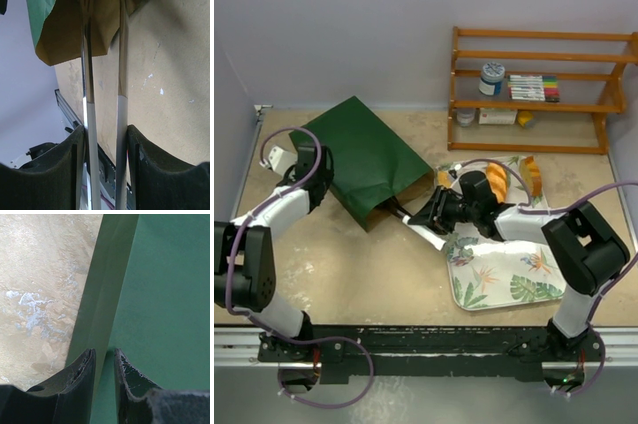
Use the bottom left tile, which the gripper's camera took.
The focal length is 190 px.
From fingertips to the green paper at <188, 301>, what's the distance?
Answer:
4.5 in
